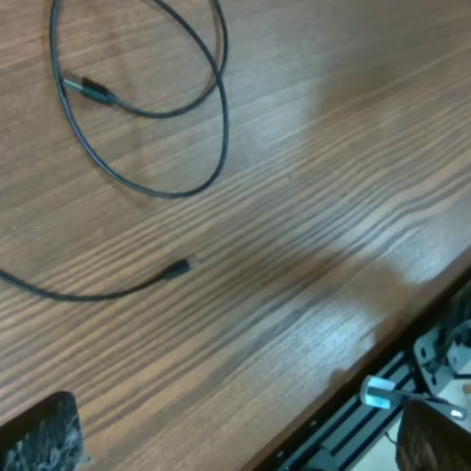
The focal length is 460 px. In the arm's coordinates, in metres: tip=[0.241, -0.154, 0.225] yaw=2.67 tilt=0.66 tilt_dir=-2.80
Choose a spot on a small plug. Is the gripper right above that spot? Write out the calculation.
Small plug: pixel (89, 86)
Spot straight below the gripper: (72, 305)
Error right in the image ≈ 0.007 m
Error up in the image ≈ 0.147 m
Image right, in the arm's axes = (cos(yaw), sin(yaw)) = (cos(2.67), sin(2.67)) = (-0.891, 0.454)
Image up, in the arm's axes = (-sin(yaw), cos(yaw)) = (-0.454, -0.891)
Move = error right × image right + error up × image up = 0.007 × (-0.891, 0.454) + 0.147 × (-0.454, -0.891) = (-0.073, -0.128) m
Goal = tip + move = (0.241, -0.154) + (-0.073, -0.128) = (0.168, -0.282) m
Distance to move = √((-0.073)² + (-0.128)²) = 0.147 m
Lined up (within 0.02 m)? 0.147 ≥ 0.02, so no
